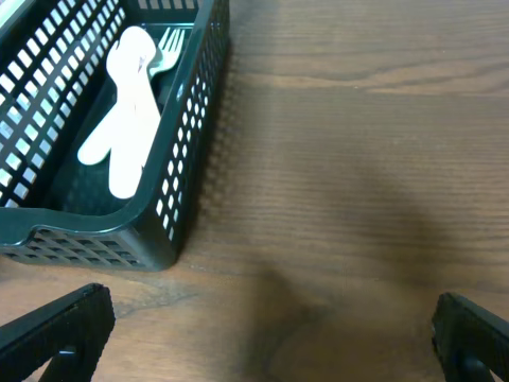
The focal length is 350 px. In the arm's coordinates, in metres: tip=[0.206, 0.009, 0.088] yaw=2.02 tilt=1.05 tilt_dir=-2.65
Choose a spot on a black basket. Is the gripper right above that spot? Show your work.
Black basket: at (20, 109)
Spot straight below the gripper: (284, 369)
Error right in the picture ≈ -0.167 m
Error up in the picture ≈ 0.140 m
Picture right, in the arm's axes = (cos(yaw), sin(yaw)) = (cos(2.02), sin(2.02)) = (-0.434, 0.901)
Picture up, in the arm's axes = (-sin(yaw), cos(yaw)) = (-0.901, -0.434)
Move = error right × picture right + error up × picture up = -0.167 × (-0.434, 0.901) + 0.140 × (-0.901, -0.434) = (-0.054, -0.211) m
Goal = tip + move = (0.206, 0.009) + (-0.054, -0.211) = (0.152, -0.202) m
Distance to move = √((-0.054)² + (-0.211)²) = 0.218 m
Lined up (within 0.02 m)? 0.218 ≥ 0.02, so no
